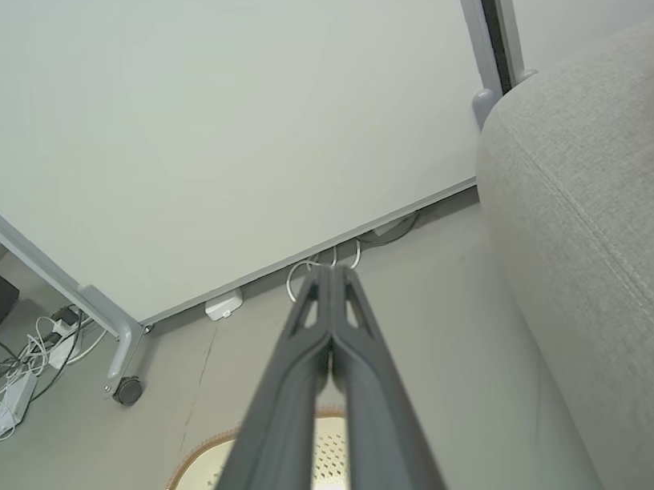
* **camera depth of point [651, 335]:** 195mm.
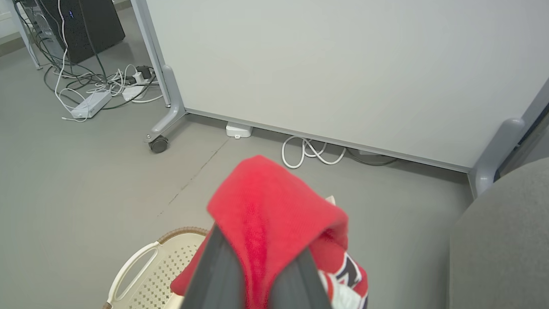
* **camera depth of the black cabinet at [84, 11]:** 1500mm.
